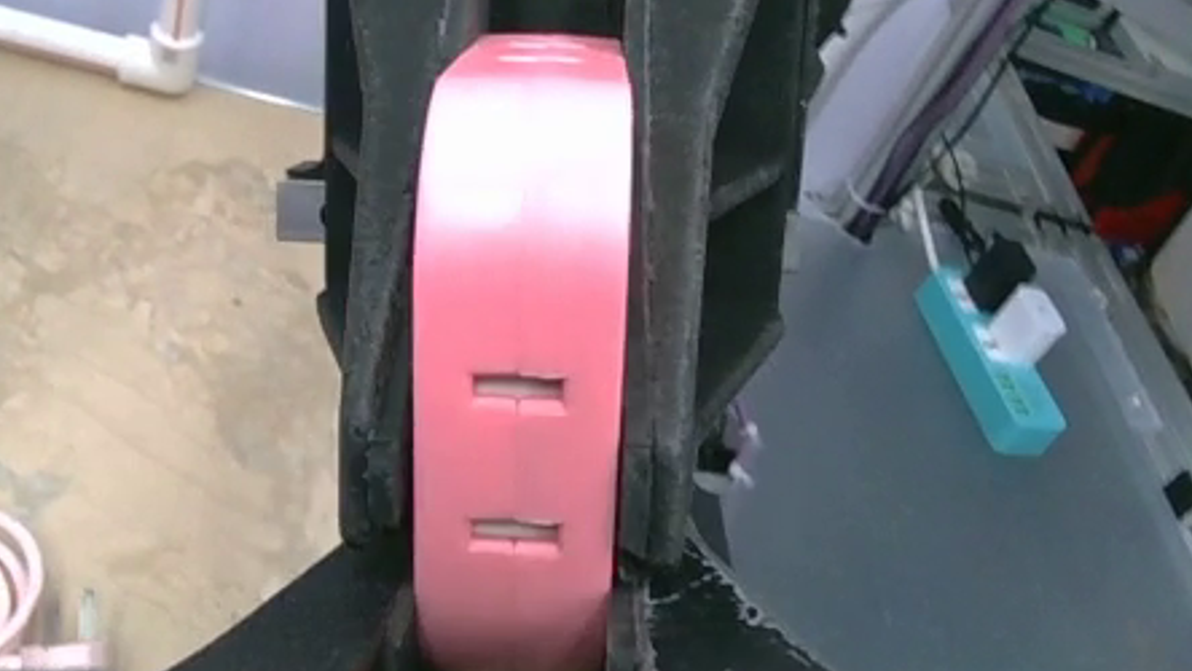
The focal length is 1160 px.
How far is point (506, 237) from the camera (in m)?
0.09
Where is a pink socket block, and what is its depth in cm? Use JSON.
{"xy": [524, 154], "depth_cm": 9.1}
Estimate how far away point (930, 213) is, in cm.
100.5
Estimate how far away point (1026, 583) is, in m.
0.74
